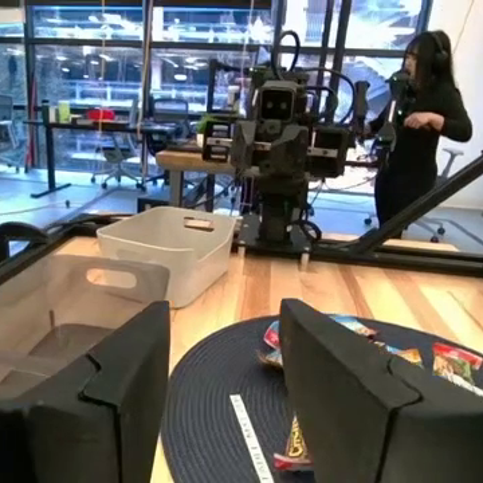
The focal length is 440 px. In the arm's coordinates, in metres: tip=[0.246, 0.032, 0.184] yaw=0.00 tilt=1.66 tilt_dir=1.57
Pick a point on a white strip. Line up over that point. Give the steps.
White strip: pixel (260, 460)
Where the gripper would land: below the image
Error right in the image: about 0.055 m
Error up in the image: about 0.168 m
Image right, in the arm's axes = (cos(yaw), sin(yaw)) = (cos(0.00), sin(0.00)) = (1.000, 0.000)
Image up, in the arm's axes = (-sin(yaw), cos(yaw)) = (0.000, 1.000)
Move = error right * image right + error up * image up = 0.055 * (1.000, 0.000) + 0.168 * (0.000, 1.000) = (0.055, 0.168) m
Target = tip + move = (0.246, 0.032) + (0.055, 0.168) = (0.301, 0.200) m
Length of the move = sqrt(0.055^2 + 0.168^2) = 0.177 m
Lined up to begin with (within 0.02 m)? 0.177 >= 0.02, so no
